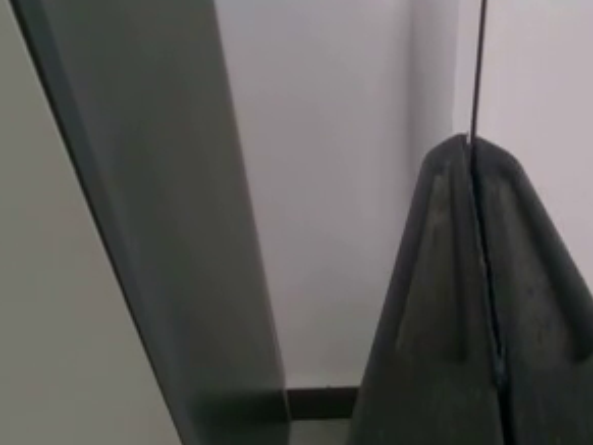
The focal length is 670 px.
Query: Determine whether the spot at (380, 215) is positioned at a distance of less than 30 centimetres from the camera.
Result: No.
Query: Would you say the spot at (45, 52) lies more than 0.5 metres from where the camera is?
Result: No.
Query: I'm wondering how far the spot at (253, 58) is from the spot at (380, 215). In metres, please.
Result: 0.158 metres.
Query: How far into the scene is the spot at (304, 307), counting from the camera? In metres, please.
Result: 0.577 metres.
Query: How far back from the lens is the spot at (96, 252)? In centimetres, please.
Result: 25.4 centimetres.
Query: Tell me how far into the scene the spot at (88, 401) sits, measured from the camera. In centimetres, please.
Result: 32.4 centimetres.
